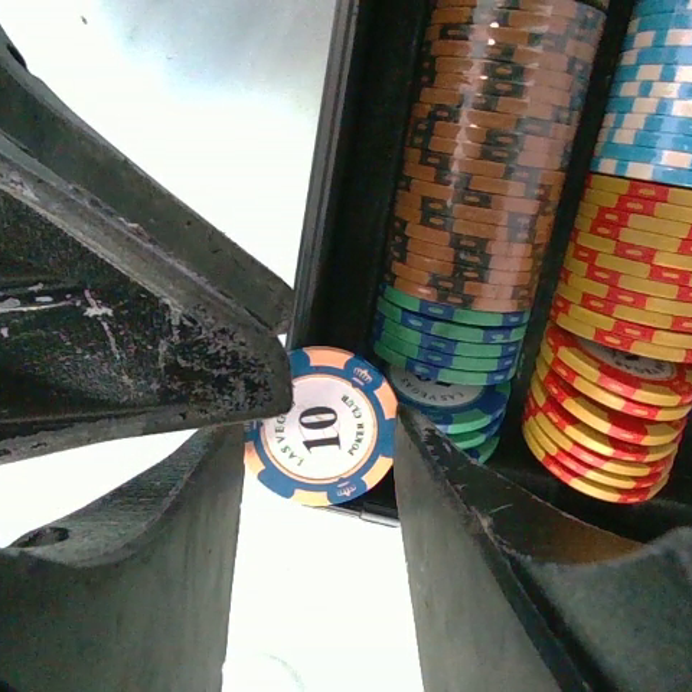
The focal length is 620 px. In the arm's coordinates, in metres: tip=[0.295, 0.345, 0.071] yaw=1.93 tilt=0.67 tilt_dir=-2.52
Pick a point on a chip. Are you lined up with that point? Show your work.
Chip: at (317, 450)
Going straight down, the gripper lands at: (318, 420)
Error right in the picture ~ -0.001 m
Error up in the picture ~ -0.007 m
Picture right, in the arm's axes = (cos(yaw), sin(yaw)) = (cos(1.93), sin(1.93)) = (-0.352, 0.936)
Picture up, in the arm's axes = (-sin(yaw), cos(yaw)) = (-0.936, -0.352)
Move = error right * picture right + error up * picture up = -0.001 * (-0.352, 0.936) + (-0.007) * (-0.936, -0.352) = (0.007, 0.002) m
Target = tip + move = (0.295, 0.345) + (0.007, 0.002) = (0.302, 0.347) m
Distance to move = sqrt(0.007**2 + 0.002**2) = 0.007 m
Lined up (within 0.02 m)? 0.007 < 0.02, so yes
